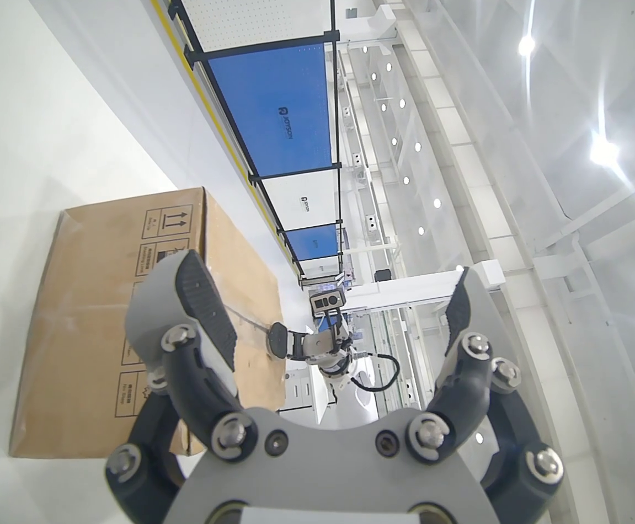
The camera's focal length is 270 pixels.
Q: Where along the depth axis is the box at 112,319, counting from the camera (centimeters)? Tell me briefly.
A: The box at 112,319 appears at a camera distance of 23.2 centimeters.
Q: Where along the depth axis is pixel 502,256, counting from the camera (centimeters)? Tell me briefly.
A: Pixel 502,256 appears at a camera distance of 496.6 centimeters.
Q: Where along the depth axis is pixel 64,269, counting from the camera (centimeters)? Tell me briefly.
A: Pixel 64,269 appears at a camera distance of 25.8 centimeters.
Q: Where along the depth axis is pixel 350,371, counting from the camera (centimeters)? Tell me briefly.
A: Pixel 350,371 appears at a camera distance of 49.4 centimeters.
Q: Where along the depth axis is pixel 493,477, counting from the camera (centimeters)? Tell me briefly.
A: Pixel 493,477 appears at a camera distance of 6.3 centimeters.
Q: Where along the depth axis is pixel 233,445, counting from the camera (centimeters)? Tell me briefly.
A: Pixel 233,445 appears at a camera distance of 5.8 centimeters.
